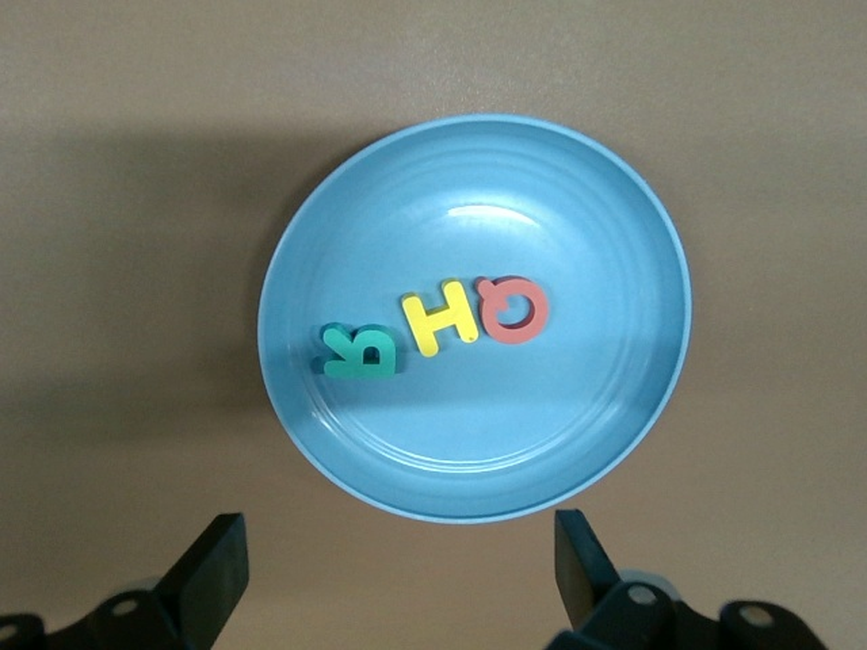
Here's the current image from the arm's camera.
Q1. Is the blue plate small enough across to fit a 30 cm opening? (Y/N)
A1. Y

